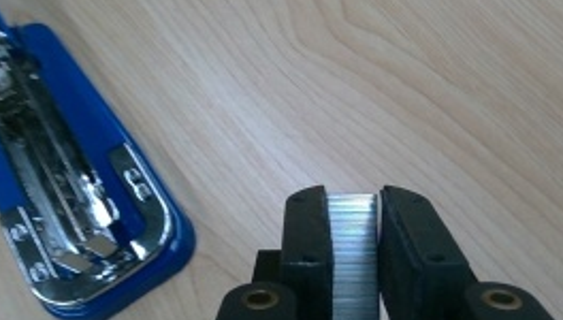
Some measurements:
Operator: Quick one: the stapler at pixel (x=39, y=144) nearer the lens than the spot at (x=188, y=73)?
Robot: yes
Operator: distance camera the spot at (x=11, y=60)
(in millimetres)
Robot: 186 millimetres.
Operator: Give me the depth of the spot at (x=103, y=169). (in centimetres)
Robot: Somewhere near 17.5 centimetres.
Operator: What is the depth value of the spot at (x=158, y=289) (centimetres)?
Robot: Estimated at 17.0 centimetres.
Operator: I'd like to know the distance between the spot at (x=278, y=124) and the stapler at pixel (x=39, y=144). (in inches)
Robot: It comes to 3.5 inches.
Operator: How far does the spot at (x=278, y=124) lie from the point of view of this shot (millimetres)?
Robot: 197 millimetres or so.
